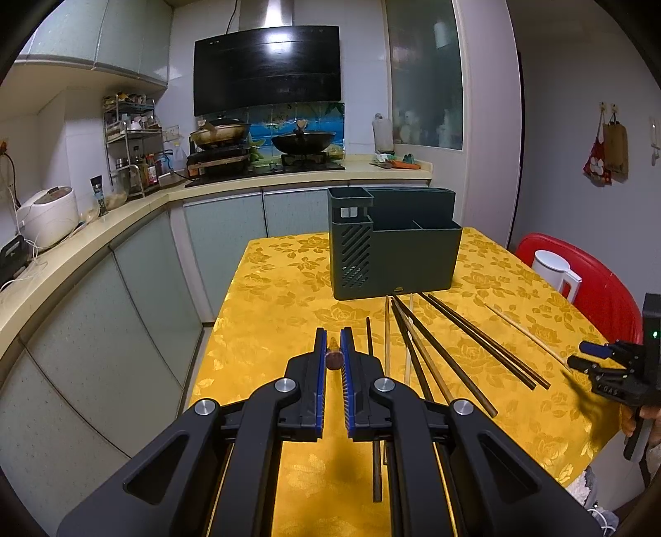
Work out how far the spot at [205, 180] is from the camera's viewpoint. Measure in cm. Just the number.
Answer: 105.5
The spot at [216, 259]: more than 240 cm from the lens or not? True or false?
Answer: false
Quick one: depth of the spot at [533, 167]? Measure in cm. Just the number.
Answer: 153.9
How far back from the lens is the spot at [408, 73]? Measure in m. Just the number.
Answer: 1.023
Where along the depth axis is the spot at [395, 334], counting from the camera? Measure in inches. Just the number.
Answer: 13.0
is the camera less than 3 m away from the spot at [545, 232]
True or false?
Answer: true
